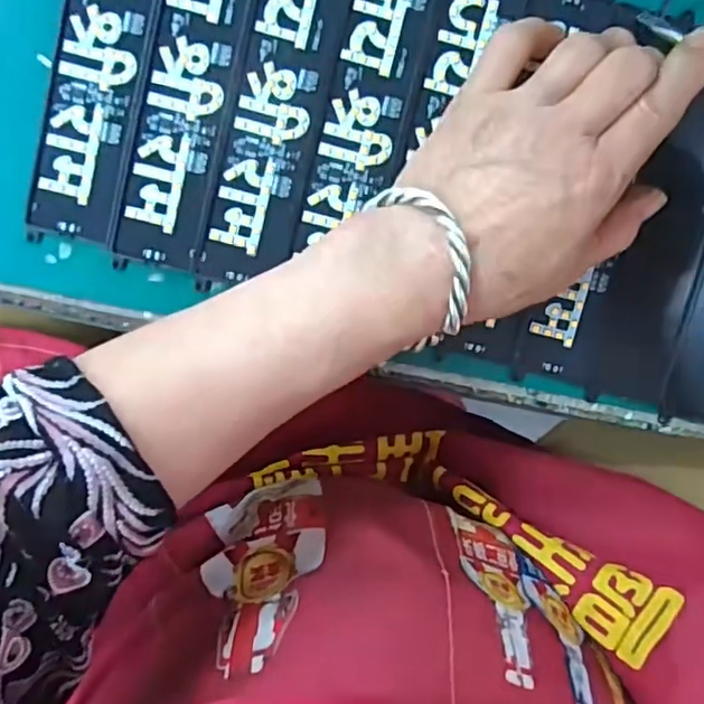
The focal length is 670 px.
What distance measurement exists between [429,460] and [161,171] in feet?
0.783

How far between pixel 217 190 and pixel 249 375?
9.6cm

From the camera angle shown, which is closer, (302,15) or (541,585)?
(302,15)

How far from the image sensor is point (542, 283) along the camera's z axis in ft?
0.877

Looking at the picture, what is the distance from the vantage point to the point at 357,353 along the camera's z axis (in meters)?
0.259

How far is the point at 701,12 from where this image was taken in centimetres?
29.5

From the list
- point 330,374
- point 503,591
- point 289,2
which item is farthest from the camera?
point 503,591

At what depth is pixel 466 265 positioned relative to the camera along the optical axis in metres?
0.255

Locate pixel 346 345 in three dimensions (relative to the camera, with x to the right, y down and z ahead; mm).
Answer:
(-2, -3, 255)

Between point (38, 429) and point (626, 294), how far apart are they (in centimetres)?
25.9

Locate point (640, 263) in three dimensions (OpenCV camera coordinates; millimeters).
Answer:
(139, -43, 314)

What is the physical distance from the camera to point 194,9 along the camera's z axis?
28.9 centimetres

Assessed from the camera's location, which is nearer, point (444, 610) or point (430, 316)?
point (430, 316)

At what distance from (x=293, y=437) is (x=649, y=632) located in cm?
23.0

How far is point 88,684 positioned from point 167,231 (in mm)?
233

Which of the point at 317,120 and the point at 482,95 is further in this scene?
the point at 317,120

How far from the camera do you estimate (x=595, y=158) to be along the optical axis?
0.821 feet

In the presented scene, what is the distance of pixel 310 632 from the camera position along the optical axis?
30.0 cm

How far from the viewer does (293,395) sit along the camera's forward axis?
260mm

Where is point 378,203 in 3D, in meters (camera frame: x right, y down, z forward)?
(0.012, -0.063, 0.278)

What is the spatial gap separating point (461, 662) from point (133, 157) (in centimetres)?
26.4

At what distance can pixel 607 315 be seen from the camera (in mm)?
316

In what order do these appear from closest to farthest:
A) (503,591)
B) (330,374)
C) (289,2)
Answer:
(330,374) < (289,2) < (503,591)
